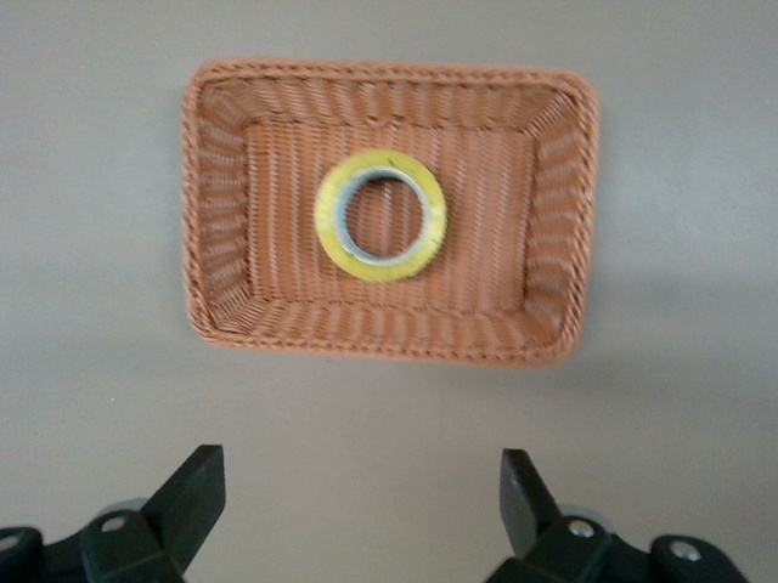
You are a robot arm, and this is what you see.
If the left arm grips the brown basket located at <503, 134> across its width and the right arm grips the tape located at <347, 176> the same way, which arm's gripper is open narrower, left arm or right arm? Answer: right arm
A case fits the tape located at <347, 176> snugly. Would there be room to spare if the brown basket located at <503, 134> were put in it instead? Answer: no
